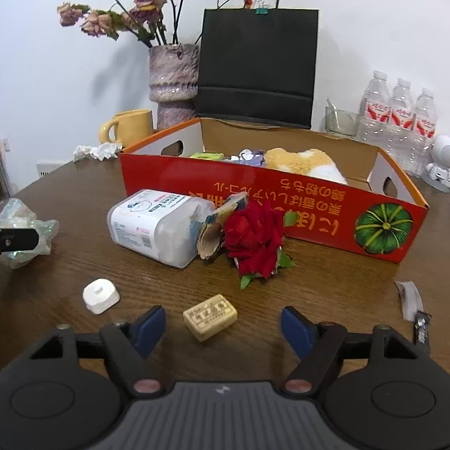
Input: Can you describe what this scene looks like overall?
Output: A dark wooden table holds a mix of household items, with a red box, a clear container with a white label and a red flower in the middle. Behind them are a vase of dried flowers, a yellow mug, a black bag and some water bottles against a white wall. Black gripper fingers with blue tips reach in from the bottom of the view.
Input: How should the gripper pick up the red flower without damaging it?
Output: Close gently around it with light force so the petals aren't crushed.
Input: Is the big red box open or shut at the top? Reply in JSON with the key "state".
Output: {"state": "open"}
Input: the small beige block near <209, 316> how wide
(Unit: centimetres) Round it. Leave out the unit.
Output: 3
